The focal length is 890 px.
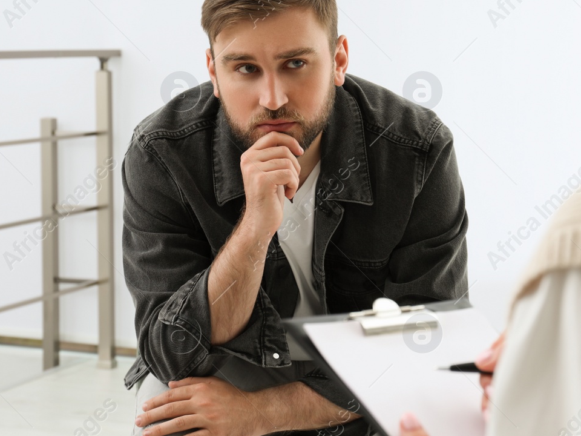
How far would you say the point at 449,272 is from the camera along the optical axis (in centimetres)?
149

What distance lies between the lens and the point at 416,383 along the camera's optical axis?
2.85ft

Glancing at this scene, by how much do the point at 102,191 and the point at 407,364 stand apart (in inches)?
97.2

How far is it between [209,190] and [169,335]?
0.92ft

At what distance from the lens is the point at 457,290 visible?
1.51 meters

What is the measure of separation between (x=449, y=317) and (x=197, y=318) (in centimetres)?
45

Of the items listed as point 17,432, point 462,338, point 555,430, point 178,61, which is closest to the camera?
point 555,430

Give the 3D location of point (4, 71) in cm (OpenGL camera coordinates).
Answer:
(-104, 53, -324)

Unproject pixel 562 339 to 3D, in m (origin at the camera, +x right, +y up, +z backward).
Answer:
(0.15, -0.07, -0.48)

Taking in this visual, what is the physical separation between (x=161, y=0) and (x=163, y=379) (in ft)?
6.56

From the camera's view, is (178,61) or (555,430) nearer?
(555,430)

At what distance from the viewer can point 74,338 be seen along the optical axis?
3379 mm

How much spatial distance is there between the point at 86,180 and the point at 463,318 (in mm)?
2391

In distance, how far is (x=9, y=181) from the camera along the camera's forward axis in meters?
3.28

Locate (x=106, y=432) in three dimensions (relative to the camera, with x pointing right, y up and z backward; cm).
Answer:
(-55, -64, -265)

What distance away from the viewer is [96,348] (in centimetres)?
338

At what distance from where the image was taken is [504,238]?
9.29 feet

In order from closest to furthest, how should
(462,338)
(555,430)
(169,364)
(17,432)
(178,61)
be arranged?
1. (555,430)
2. (462,338)
3. (169,364)
4. (17,432)
5. (178,61)

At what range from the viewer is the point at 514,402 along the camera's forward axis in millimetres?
488

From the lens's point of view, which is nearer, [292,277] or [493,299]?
[292,277]

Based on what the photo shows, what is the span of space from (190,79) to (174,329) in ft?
6.08

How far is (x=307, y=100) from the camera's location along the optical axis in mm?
1456
